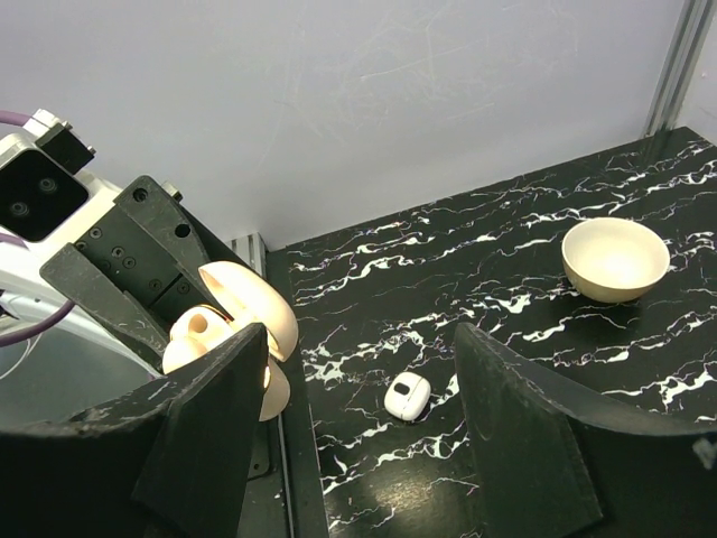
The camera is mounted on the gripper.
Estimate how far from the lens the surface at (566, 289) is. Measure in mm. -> It's about 571 mm away.
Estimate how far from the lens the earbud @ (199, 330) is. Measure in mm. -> It's about 174 mm away.
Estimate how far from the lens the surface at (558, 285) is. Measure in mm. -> It's about 578 mm away.
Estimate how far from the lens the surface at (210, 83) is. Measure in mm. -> It's about 572 mm away.
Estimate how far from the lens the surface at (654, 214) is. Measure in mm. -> It's about 623 mm away.
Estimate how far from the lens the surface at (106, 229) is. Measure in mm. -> It's about 234 mm away.
